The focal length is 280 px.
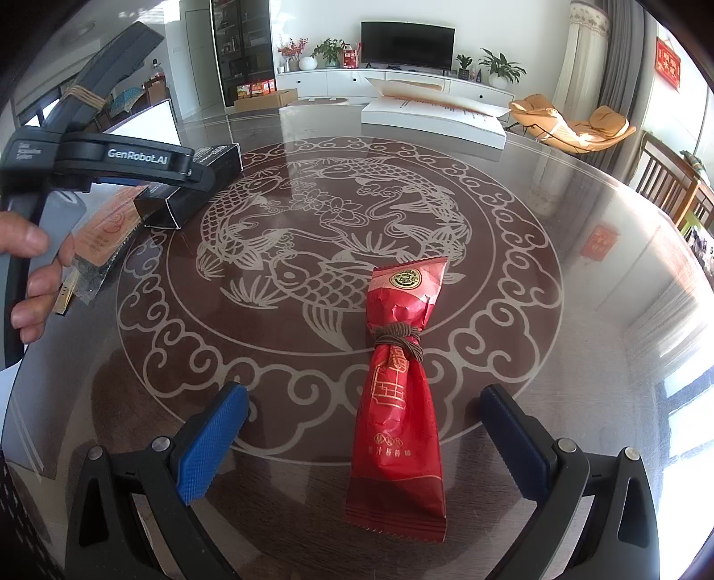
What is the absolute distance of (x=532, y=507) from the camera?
7.9 cm

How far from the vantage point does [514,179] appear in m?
0.241

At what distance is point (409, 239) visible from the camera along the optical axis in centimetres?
17.4

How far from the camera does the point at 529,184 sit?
23.8cm

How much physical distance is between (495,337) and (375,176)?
0.572ft

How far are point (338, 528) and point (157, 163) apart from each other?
0.203 metres

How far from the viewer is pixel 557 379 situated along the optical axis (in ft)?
0.377

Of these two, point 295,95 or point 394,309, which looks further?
point 295,95

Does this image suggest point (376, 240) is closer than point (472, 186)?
Yes

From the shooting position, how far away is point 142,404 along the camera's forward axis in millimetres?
105

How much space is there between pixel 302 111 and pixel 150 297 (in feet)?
1.403

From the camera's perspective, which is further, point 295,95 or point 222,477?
point 295,95

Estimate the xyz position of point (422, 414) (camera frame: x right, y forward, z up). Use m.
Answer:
(0.020, 0.083, -0.035)

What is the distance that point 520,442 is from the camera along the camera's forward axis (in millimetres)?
70

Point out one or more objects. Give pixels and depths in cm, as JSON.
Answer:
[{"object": "tied wrapper packet", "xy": [401, 388], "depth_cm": 8.9}]

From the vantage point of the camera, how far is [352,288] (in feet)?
0.492

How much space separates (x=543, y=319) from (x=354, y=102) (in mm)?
2919

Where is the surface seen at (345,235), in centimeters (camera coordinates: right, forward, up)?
(-1.1, 17.6, 4.7)
